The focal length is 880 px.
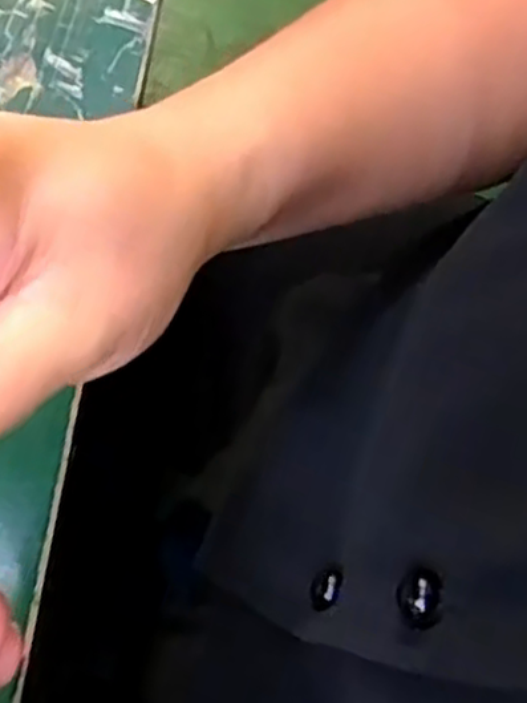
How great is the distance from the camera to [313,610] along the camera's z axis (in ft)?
0.832

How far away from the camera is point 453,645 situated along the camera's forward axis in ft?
0.668

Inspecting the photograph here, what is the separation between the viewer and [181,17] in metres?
1.178

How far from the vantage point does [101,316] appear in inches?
7.17

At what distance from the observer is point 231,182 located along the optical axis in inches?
8.30

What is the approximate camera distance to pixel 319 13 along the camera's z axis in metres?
0.275

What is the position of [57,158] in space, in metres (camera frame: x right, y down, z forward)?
(-0.042, -0.040, 0.174)

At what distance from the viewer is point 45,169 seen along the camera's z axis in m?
0.172

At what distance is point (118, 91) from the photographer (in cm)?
32.6

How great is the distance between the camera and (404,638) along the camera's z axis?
0.215 metres

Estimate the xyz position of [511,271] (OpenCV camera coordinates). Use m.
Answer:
(0.061, -0.021, 0.222)

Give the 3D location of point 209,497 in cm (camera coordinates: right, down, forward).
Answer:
(-2.3, 5.7, 37.3)
